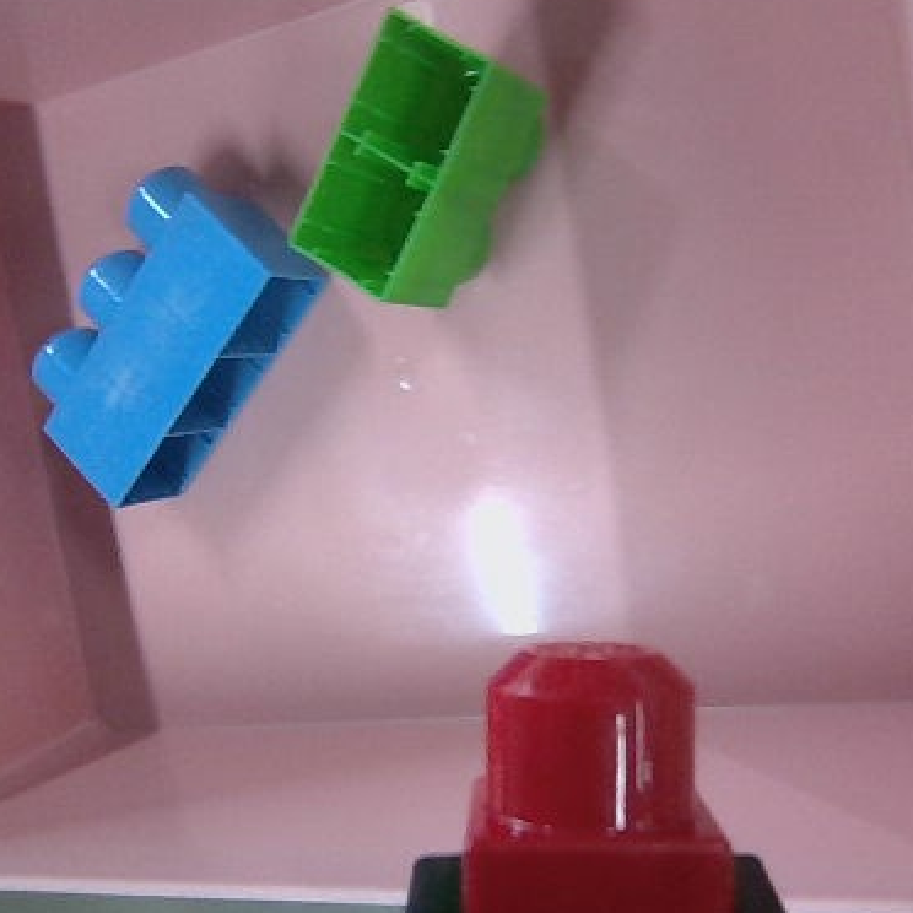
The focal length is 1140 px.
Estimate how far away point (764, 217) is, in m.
0.306
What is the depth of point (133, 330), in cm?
34.4
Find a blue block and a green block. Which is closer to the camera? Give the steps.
Blue block: pixel (195, 315), depth ≈ 33.6 cm
Green block: pixel (440, 126), depth ≈ 29.8 cm
Compare the depths: 29.8 < 33.6
Closer to the camera: green block
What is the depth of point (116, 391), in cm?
35.0
